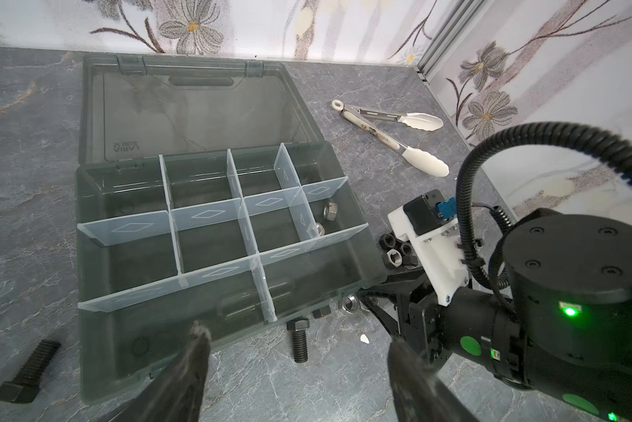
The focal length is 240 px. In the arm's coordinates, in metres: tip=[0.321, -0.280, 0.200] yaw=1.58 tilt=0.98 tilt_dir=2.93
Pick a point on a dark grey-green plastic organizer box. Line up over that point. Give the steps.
Dark grey-green plastic organizer box: pixel (96, 369)
Where the gripper would land: (241, 346)
Gap right in the image ≈ -0.115 m
Gap up in the image ≈ -0.013 m
Image right, in the arm's axes = (cos(yaw), sin(yaw)) = (cos(1.58), sin(1.58)) = (-0.009, 1.000)
Image up, in the arm's axes = (-sin(yaw), cos(yaw)) = (-1.000, -0.009)
Move = gap right × image right + gap up × image up = -0.115 × (-0.009, 1.000) + (-0.013) × (-1.000, -0.009) = (0.014, -0.115) m
New position = tip + move = (0.321, -0.280) + (0.014, -0.115) = (0.335, -0.395) m
Length of the move = √(0.014² + (-0.115)²) = 0.116 m
Already lined up (within 0.02 m)? 0.116 ≥ 0.02, so no
